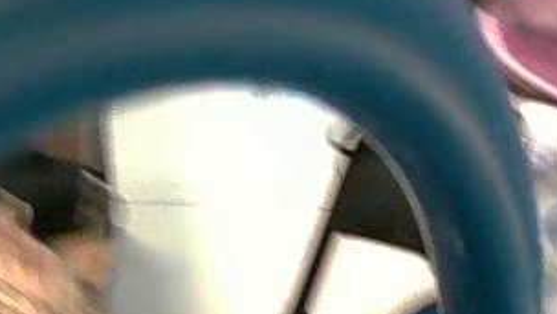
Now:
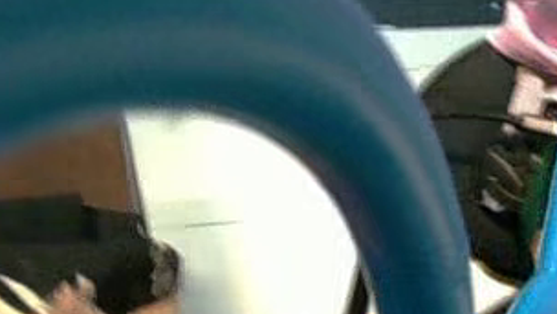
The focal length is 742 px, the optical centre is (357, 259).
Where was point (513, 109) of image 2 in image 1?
hidden
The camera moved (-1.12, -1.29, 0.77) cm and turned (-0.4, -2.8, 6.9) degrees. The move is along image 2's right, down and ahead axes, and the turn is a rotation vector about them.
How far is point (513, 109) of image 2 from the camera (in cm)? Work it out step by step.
Same point in image 1: hidden, so can't triangulate
Depth ≈ 49.8 cm
